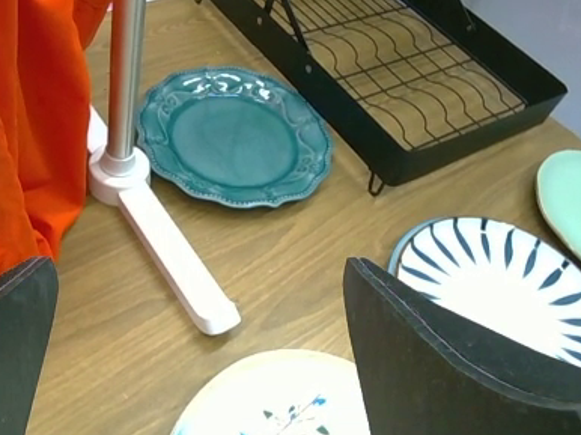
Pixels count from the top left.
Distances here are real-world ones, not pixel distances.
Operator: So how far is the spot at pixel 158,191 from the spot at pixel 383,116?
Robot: 28.0cm
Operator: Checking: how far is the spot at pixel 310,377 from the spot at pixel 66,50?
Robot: 28.7cm
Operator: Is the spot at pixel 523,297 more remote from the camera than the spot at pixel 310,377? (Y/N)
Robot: Y
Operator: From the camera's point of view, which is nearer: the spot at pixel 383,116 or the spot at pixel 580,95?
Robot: the spot at pixel 383,116
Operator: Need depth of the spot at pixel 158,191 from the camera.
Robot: 55.1cm
